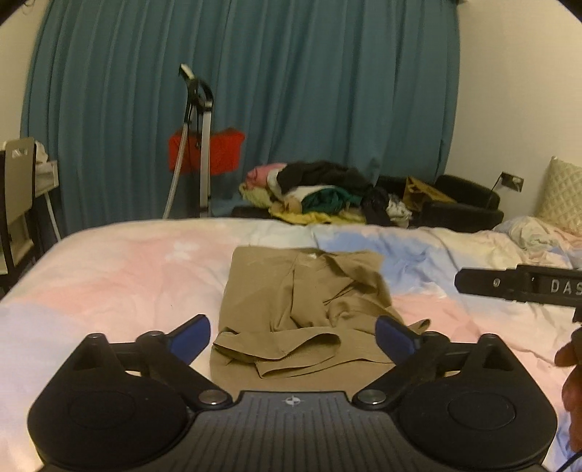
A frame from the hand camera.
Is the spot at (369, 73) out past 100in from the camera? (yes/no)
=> no
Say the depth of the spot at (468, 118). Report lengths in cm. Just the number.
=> 157.8
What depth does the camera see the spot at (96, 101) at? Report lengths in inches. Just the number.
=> 44.5
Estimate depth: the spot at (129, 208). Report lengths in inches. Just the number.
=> 57.7
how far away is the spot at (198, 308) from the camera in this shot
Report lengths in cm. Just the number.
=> 35.4
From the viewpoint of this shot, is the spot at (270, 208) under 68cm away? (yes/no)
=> no
